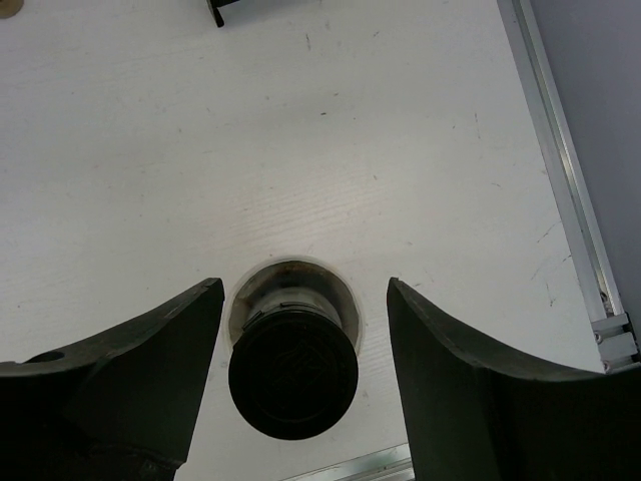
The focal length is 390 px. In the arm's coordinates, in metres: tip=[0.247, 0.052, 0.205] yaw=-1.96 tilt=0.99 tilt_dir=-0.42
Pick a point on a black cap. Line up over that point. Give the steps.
Black cap: pixel (292, 366)
Spot straight below the gripper: (304, 289)
Offset right in the picture ≈ -0.003 m
Offset up in the picture ≈ -0.017 m
Picture right, in the arm's axes = (cos(yaw), sin(yaw)) = (cos(-1.96), sin(-1.96)) = (-0.379, -0.925)
Picture up, in the arm's axes = (-sin(yaw), cos(yaw)) = (0.925, -0.379)
Move = offset right × picture right + offset up × picture up = -0.003 × (-0.379, -0.925) + (-0.017) × (0.925, -0.379) = (-0.015, 0.009) m
Goal = tip + move = (0.247, 0.052) + (-0.015, 0.009) = (0.232, 0.061) m
Distance to move = √((-0.015)² + 0.009²) = 0.017 m
Lined up before the move (within 0.02 m)? 0.017 < 0.02, so yes
